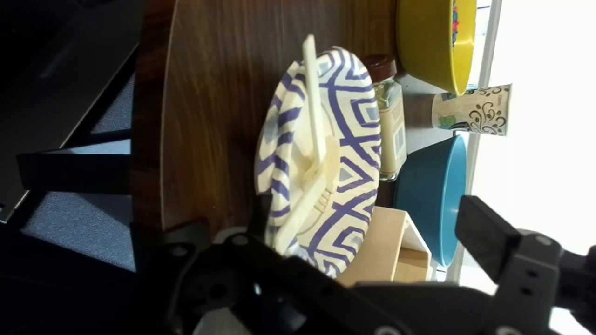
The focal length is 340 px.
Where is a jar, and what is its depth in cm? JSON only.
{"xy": [379, 63], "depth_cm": 26.6}
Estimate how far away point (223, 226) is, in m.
0.19
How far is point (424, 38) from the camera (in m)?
0.36
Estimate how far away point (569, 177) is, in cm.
100.2
